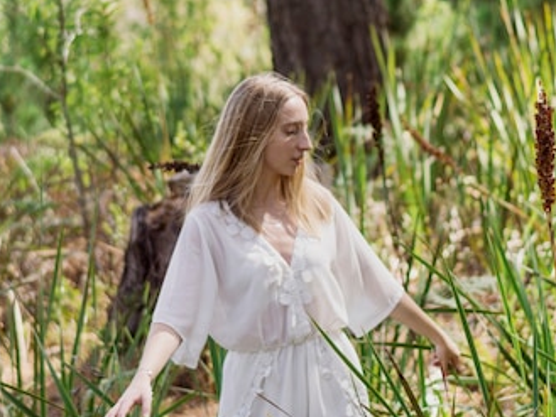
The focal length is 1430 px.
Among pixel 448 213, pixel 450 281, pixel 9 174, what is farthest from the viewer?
pixel 9 174

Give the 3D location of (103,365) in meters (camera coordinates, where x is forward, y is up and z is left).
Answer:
(4.33, -0.48, 0.53)

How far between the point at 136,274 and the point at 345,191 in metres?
0.94

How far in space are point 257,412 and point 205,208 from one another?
46 centimetres

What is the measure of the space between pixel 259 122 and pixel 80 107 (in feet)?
11.5

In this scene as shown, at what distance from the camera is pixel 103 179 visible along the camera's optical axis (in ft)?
23.4

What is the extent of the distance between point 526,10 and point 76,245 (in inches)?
138

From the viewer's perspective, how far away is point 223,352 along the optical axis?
411 cm

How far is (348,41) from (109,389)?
3.86 metres

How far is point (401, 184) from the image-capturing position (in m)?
5.85

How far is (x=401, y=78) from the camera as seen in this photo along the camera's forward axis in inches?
289

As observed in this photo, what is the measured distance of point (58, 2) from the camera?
246 inches

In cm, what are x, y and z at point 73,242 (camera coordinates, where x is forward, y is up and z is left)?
(673, -16, 96)

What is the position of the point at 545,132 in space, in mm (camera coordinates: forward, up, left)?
(2055, 108, -379)

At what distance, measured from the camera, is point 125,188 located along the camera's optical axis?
20.8ft

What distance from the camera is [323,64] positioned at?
729cm

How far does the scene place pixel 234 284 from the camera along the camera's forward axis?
316 cm

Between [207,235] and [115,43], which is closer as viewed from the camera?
[207,235]

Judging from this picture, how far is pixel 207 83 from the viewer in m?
7.79

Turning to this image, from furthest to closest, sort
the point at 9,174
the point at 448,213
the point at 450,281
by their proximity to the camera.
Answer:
the point at 9,174 > the point at 448,213 > the point at 450,281

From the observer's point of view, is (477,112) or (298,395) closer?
(298,395)

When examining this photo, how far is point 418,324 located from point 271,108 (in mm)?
610
